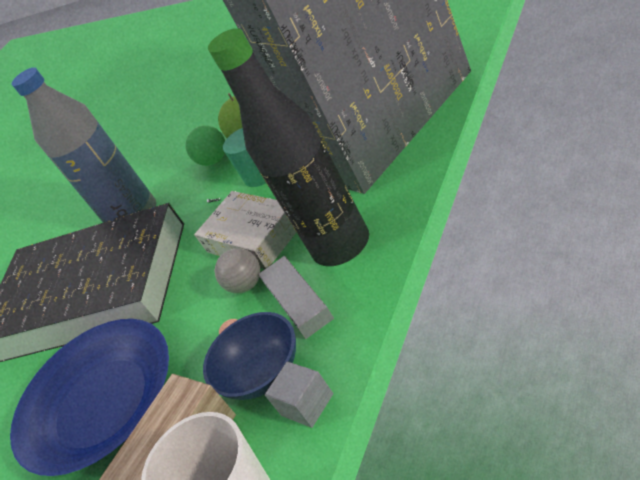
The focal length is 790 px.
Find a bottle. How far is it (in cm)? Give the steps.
Location: (82, 150)
Endpoints: (22, 72), (128, 214)
Apparent size = sqrt((128 - 22)^2 + (214 - 72)^2) = 177 px
Real size: about 18.9 cm
Depth = focal length * real size / apparent size = 790 * 18.9 / 177 = 84.4 cm
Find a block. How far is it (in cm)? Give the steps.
Location: (299, 394)
Endpoints: (276, 378), (323, 408)
Apparent size = sqrt((323 - 276)^2 + (408 - 378)^2) = 56 px
Real size: about 4.4 cm
Depth = focal length * real size / apparent size = 790 * 4.4 / 56 = 62.1 cm
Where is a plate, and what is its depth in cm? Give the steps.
Location: (89, 397)
Endpoints: (31, 472), (145, 321)
Apparent size = sqrt((145 - 31)^2 + (472 - 321)^2) = 189 px
Real size: about 16.4 cm
Depth = focal length * real size / apparent size = 790 * 16.4 / 189 = 68.6 cm
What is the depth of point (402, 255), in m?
0.702
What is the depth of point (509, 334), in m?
1.374
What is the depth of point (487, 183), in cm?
166.2
